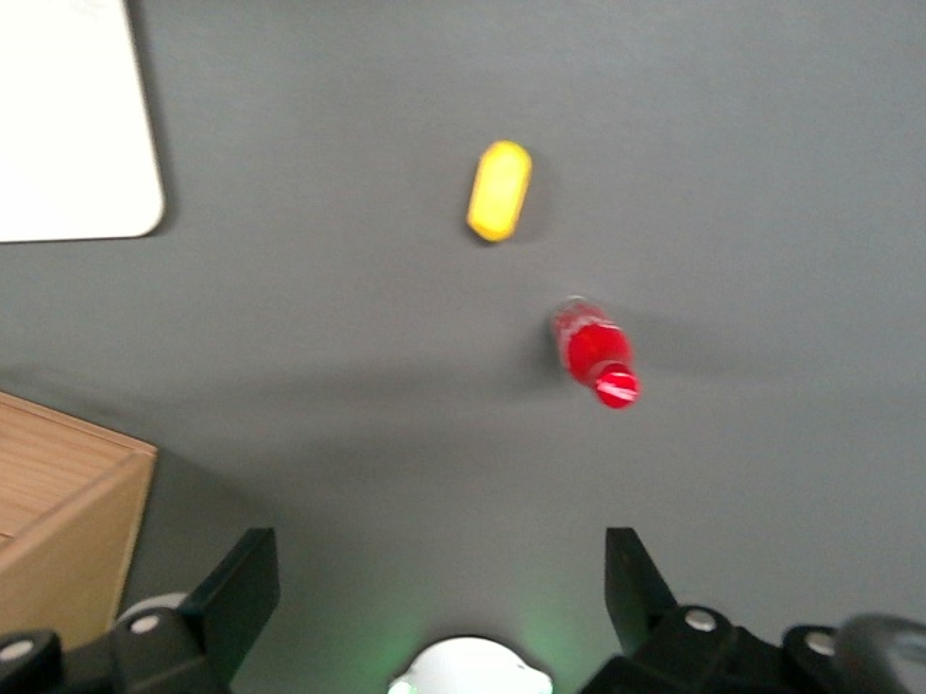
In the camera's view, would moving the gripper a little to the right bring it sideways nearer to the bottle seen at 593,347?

yes

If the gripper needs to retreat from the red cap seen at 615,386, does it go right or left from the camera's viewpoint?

left

